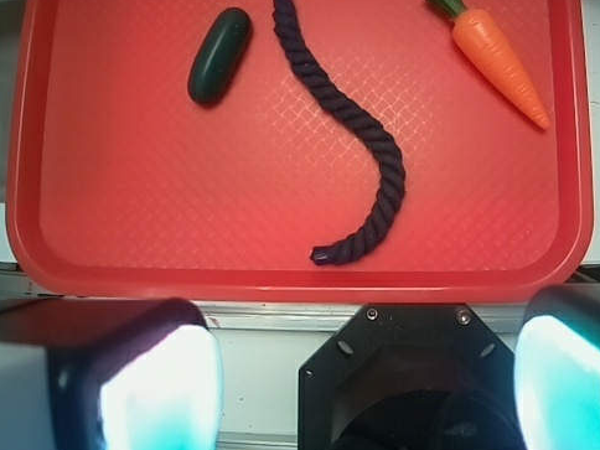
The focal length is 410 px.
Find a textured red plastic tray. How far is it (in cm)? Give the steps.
Position in the image: (115, 210)
Opposite edges: (16, 95), (585, 89)
Span in pixels = sqrt((585 - 16)^2 + (95 - 89)^2) = 569 px
True span ≈ 41.9 cm
Depth = focal length * true span / span in pixels = 410 * 41.9 / 569 = 30.2 cm
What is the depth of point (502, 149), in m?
0.290
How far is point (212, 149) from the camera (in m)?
0.295
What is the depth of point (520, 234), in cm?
28.5
